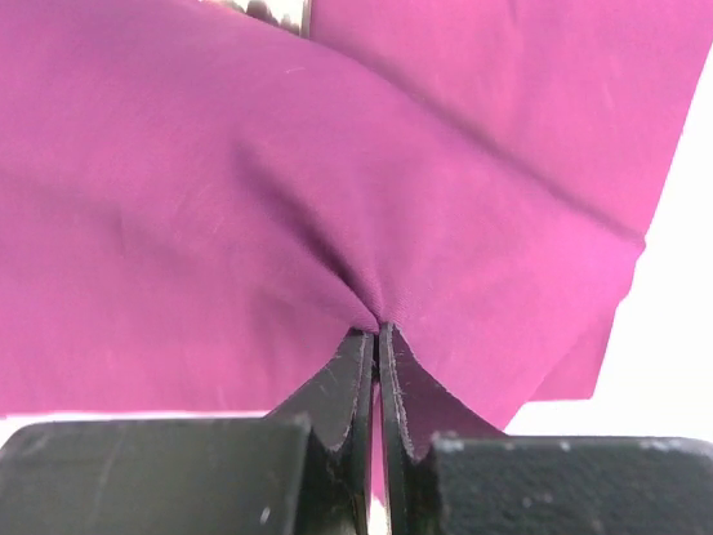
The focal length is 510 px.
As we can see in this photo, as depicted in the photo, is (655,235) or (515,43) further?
(655,235)

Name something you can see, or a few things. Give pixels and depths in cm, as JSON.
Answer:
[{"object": "cloth", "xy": [384, 214], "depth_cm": 22.9}]

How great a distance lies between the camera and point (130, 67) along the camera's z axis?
0.198 metres

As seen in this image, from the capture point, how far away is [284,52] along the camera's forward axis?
20.0 centimetres

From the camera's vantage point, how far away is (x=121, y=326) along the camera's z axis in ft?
0.831

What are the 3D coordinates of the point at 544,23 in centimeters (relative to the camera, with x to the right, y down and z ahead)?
(8.1, -10.5, 21.4)

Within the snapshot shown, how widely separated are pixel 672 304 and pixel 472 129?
172 mm

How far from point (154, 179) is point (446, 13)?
13.9 centimetres

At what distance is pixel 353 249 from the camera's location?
0.742ft

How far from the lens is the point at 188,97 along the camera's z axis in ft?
0.664

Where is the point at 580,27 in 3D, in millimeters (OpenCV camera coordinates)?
(98, -105, 216)

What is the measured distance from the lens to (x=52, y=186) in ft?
0.728

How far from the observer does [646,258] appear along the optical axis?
0.274 meters

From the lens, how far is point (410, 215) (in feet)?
0.756

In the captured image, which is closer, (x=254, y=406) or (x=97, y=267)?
(x=97, y=267)

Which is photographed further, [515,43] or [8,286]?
[8,286]

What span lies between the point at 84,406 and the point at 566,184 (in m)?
0.265

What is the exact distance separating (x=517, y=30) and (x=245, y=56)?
0.114 m
